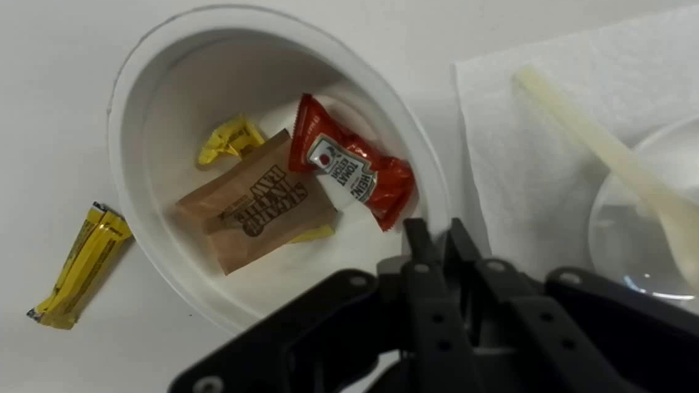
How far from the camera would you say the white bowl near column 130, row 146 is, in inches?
Close to 8 inches.
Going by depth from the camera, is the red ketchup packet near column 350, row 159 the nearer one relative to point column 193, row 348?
yes
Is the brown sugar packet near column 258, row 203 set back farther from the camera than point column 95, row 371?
no
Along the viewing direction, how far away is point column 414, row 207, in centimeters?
It's 20 centimeters away.
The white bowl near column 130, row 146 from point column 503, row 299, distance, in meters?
Roughly 0.18 meters.
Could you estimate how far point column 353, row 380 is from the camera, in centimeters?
Looks like 12 centimeters.
